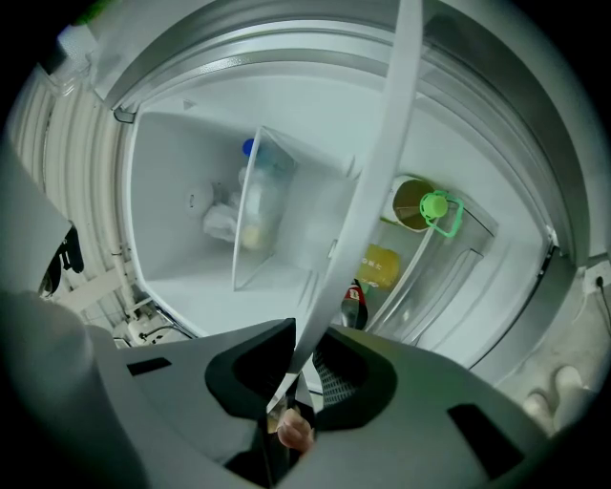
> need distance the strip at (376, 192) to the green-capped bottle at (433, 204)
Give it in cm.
roughly 18.5 cm
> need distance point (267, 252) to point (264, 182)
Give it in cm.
roughly 29.8 cm
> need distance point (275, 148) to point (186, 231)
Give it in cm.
roughly 35.7 cm
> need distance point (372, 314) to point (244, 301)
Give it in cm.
roughly 33.5 cm
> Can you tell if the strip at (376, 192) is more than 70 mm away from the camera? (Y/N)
N
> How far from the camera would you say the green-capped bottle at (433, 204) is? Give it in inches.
roughly 6.1 in
